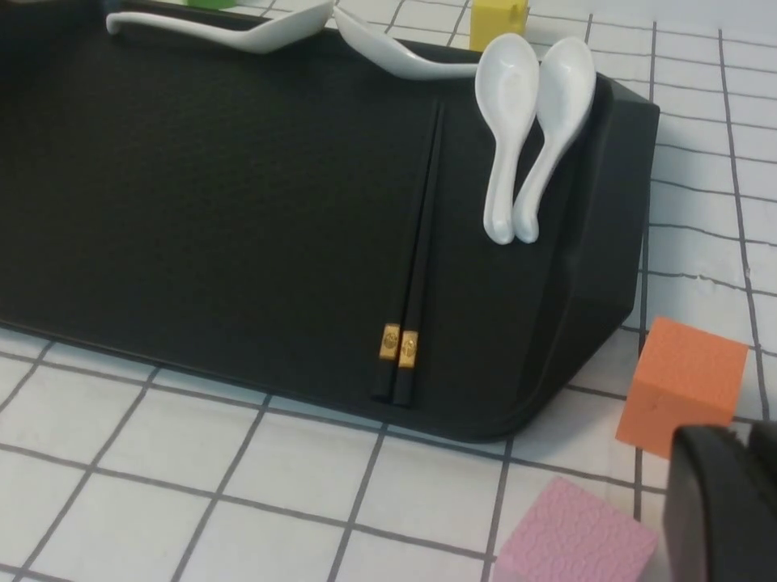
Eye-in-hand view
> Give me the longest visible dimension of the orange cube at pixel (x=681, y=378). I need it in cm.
about 4.9 centimetres
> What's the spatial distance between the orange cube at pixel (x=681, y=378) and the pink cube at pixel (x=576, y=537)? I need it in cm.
about 7.0 centimetres
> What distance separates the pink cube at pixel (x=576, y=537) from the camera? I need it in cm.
about 21.1 centimetres
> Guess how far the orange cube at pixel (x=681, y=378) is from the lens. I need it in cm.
about 24.8 centimetres
